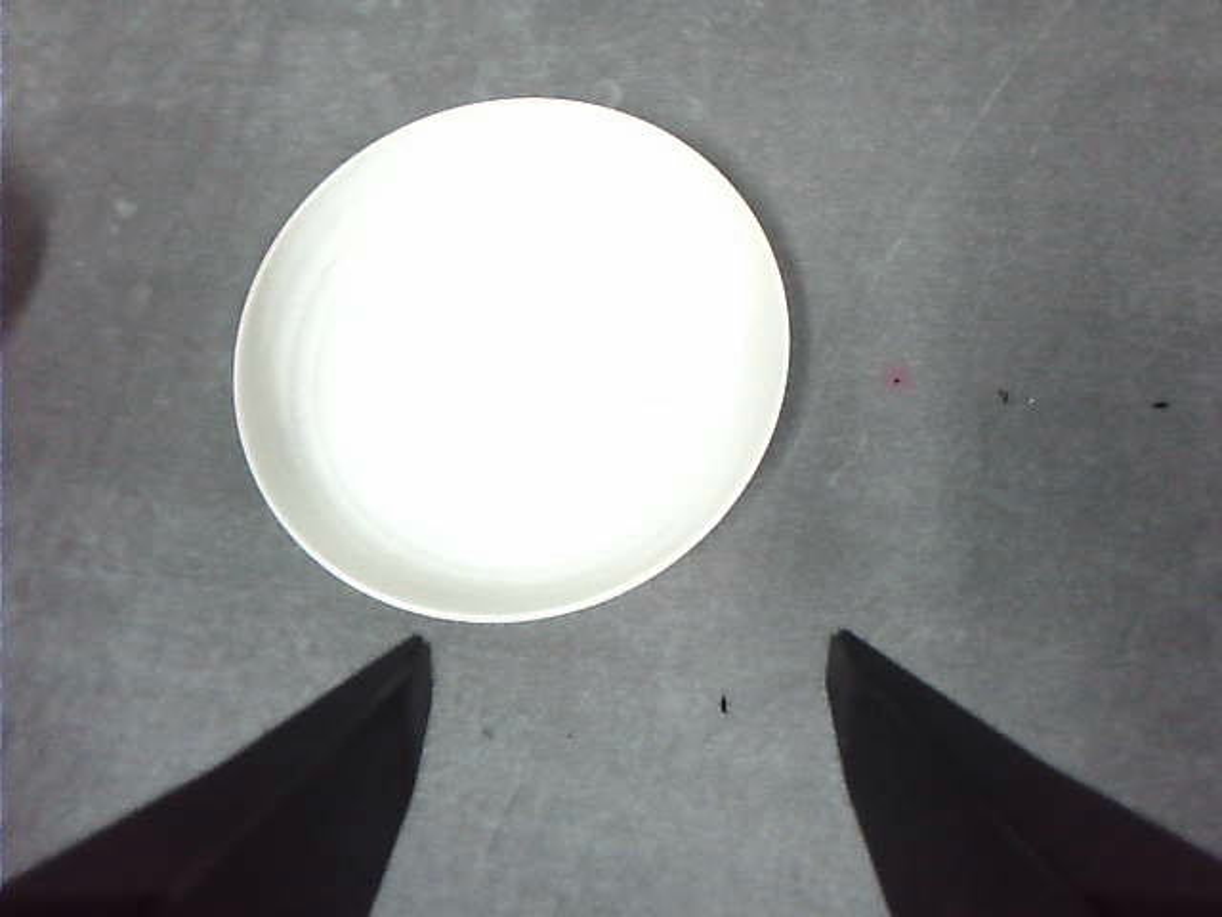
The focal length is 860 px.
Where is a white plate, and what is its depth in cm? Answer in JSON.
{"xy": [510, 362], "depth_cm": 33.2}
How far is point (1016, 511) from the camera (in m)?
0.303
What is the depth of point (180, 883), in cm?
6.8
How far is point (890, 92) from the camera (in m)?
0.354
